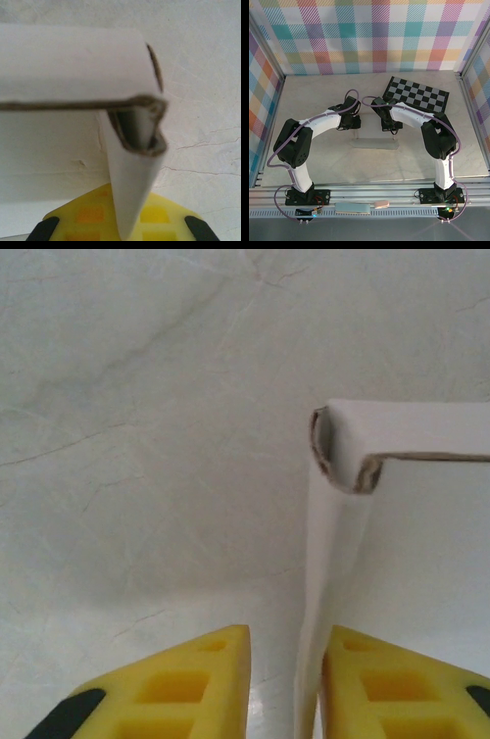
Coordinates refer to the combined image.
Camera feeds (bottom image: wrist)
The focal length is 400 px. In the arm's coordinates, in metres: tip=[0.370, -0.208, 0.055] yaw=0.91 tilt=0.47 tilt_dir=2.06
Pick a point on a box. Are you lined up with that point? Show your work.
Box: pixel (469, 555)
Spot straight below the gripper: (261, 604)
Offset right in the image ≈ 0.067 m
Offset up in the image ≈ 0.014 m
Image right, in the arm's axes = (cos(yaw), sin(yaw)) = (cos(0.91), sin(0.91)) = (0.614, 0.790)
Image up, in the arm's axes = (-sin(yaw), cos(yaw)) = (-0.790, 0.614)
Move = offset right × image right + offset up × image up = 0.067 × (0.614, 0.790) + 0.014 × (-0.790, 0.614) = (0.030, 0.062) m
Goal = tip + move = (0.370, -0.208) + (0.030, 0.062) = (0.400, -0.146) m
Length of the move = √(0.030² + 0.062²) = 0.069 m
Lined up (within 0.02 m)? 0.069 ≥ 0.02, so no
